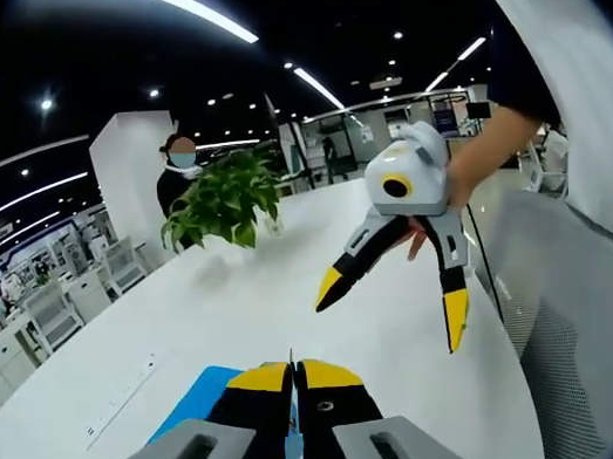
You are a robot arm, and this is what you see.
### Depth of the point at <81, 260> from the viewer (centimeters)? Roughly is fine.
212

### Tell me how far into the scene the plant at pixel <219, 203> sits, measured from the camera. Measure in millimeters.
636

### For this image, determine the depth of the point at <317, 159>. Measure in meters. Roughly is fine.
5.82

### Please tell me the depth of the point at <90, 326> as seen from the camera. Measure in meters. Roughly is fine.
0.59

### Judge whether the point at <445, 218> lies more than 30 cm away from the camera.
no

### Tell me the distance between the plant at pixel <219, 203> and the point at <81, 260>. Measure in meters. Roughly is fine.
3.00

